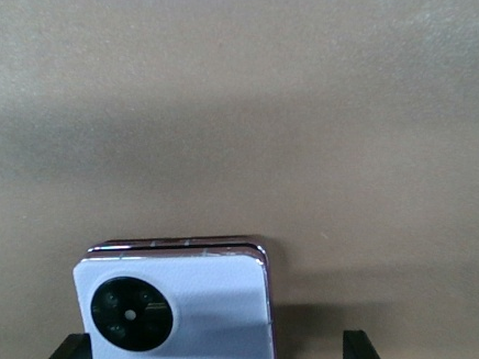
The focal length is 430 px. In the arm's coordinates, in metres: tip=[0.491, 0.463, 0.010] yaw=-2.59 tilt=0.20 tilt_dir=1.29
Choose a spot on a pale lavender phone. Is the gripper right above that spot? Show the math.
Pale lavender phone: at (180, 341)
Spot straight below the gripper: (218, 339)
Offset right in the image ≈ -0.013 m
Offset up in the image ≈ 0.002 m
Image right, in the arm's axes = (cos(yaw), sin(yaw)) = (cos(-2.59), sin(-2.59)) = (-0.852, -0.524)
Image up, in the arm's axes = (-sin(yaw), cos(yaw)) = (0.524, -0.852)
Move = offset right × image right + offset up × image up = -0.013 × (-0.852, -0.524) + 0.002 × (0.524, -0.852) = (0.012, 0.005) m
New position = tip + move = (0.491, 0.463) + (0.012, 0.005) = (0.503, 0.468) m
Length of the move = √(0.012² + 0.005²) = 0.013 m
Lined up (within 0.02 m)? 0.013 < 0.02, so yes
